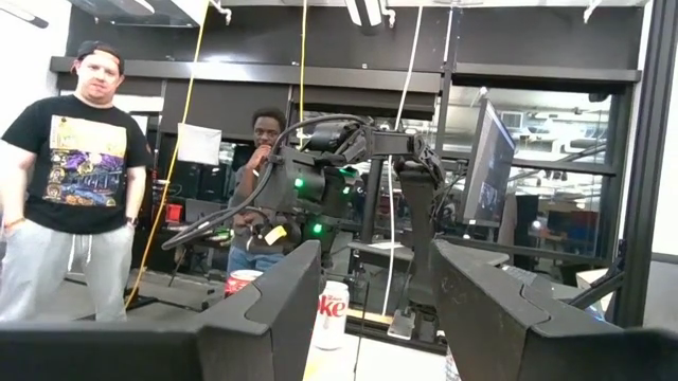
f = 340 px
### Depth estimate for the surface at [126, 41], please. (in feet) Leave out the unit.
13.2

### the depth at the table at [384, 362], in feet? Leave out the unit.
2.1

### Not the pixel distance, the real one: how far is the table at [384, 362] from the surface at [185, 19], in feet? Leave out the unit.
14.1

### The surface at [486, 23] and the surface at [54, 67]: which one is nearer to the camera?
surface at [486, 23]

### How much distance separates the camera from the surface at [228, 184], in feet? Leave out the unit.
11.8

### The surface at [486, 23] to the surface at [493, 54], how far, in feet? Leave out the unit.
1.0

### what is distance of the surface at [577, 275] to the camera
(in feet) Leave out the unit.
9.3

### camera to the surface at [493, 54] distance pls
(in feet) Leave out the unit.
10.0

